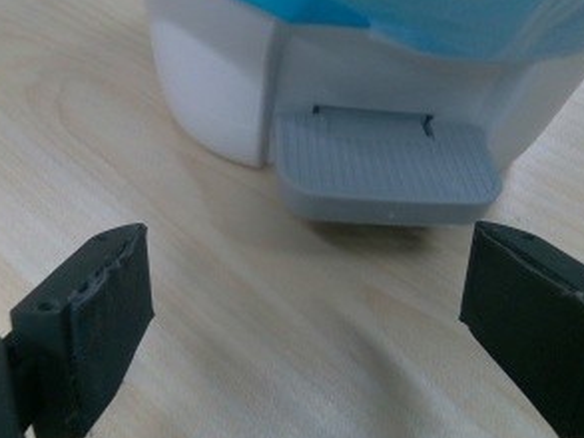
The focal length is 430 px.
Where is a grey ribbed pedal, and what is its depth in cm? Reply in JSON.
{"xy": [375, 168], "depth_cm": 12.9}
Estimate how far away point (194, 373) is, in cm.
12.0
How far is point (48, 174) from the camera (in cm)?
15.9
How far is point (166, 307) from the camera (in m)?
0.13
